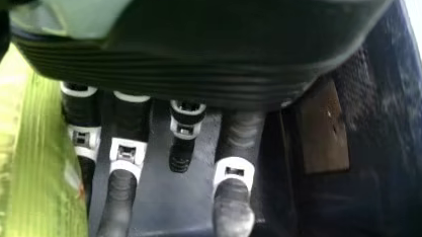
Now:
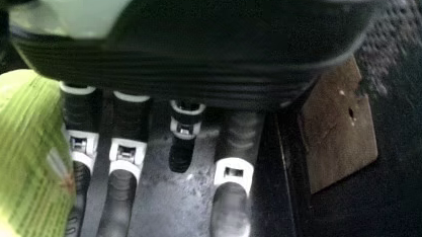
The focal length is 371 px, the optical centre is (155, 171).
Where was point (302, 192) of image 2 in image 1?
[299, 168]
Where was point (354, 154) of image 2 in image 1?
[335, 159]
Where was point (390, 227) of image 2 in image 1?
[354, 212]
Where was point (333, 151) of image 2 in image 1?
[322, 149]
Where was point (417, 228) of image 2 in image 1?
[368, 218]
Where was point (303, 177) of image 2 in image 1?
[299, 158]
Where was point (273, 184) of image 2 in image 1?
[276, 159]
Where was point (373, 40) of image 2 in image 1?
[350, 92]
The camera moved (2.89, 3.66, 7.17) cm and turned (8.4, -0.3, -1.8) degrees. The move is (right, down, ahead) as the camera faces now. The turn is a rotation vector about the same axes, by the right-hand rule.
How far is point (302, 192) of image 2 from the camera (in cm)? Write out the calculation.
Same point in image 1: (299, 168)
Lens distortion: too large to triangulate
Estimated depth: about 26.9 cm
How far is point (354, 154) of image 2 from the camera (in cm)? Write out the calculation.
Same point in image 1: (335, 159)
Lens distortion: too large to triangulate
Estimated depth: about 15.7 cm
